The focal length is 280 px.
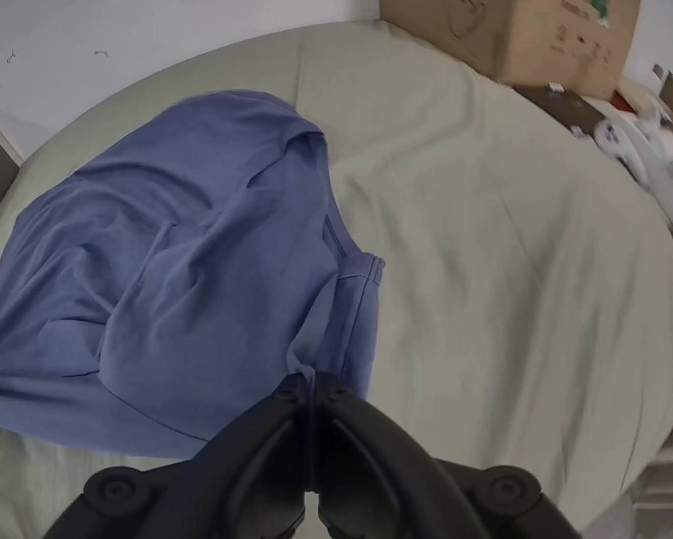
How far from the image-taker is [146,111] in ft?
1.401

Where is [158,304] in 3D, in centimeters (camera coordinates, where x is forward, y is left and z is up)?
(16.9, 12.6, -2.6)

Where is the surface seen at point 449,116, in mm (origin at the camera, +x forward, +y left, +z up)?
(317, -156, 202)

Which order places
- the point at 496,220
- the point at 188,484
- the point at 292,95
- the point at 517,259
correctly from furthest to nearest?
1. the point at 292,95
2. the point at 496,220
3. the point at 517,259
4. the point at 188,484

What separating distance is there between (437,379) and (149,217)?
0.274 meters

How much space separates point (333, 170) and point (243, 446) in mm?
257

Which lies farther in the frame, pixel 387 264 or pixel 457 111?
pixel 457 111

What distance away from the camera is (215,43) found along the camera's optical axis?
614 mm

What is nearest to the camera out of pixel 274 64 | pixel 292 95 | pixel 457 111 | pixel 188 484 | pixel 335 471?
pixel 188 484

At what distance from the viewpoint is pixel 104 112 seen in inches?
19.86

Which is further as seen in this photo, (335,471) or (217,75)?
(217,75)

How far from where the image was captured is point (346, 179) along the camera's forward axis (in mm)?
262

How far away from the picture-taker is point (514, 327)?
0.599ft

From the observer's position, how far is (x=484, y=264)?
211 mm

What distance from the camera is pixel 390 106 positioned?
332mm

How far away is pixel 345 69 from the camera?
0.411 m

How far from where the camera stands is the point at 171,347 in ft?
0.515

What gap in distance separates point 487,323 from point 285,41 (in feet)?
2.543

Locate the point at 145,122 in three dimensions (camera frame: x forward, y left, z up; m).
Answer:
(0.396, 0.362, 0.285)

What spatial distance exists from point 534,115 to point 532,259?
307mm

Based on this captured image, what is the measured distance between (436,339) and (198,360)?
16.1cm

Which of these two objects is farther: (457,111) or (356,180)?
(457,111)

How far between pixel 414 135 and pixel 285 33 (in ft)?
2.172
